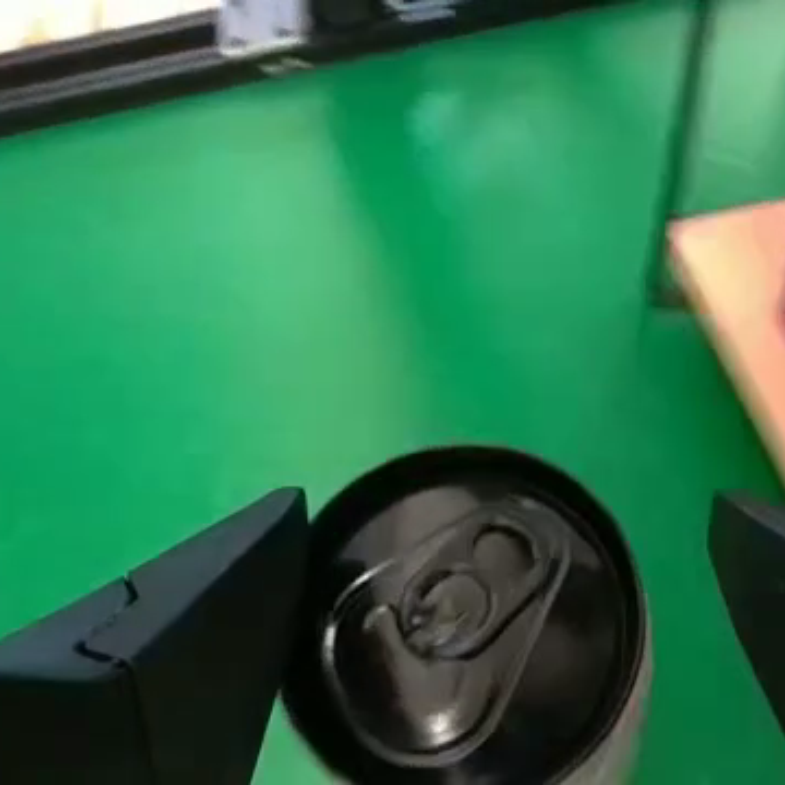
Q1. I need to know whether the black-topped can is less than 0.01 m from the hand's fingertips. (yes/no)
A1. no

